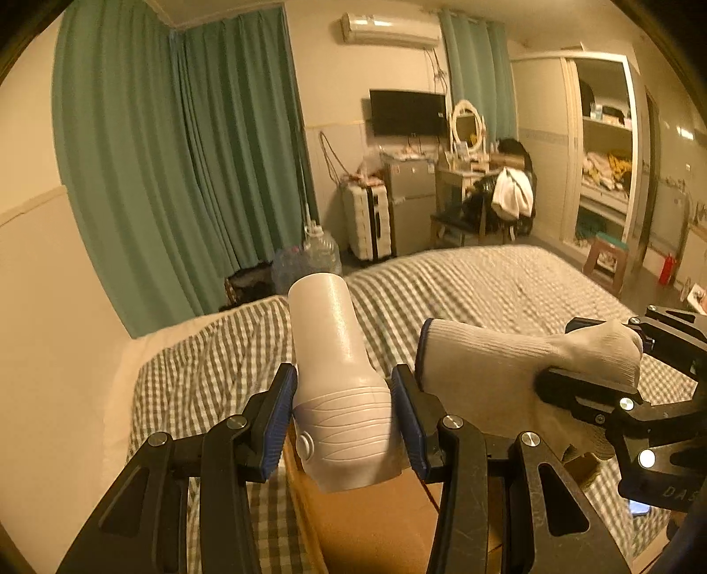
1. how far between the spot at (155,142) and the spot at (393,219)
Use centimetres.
176.4
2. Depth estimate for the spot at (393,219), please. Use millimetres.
2026
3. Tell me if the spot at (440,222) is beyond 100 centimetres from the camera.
yep
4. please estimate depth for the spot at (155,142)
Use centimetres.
107.1
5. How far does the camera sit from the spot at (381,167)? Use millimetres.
1953
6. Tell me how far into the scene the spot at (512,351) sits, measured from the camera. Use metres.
0.103
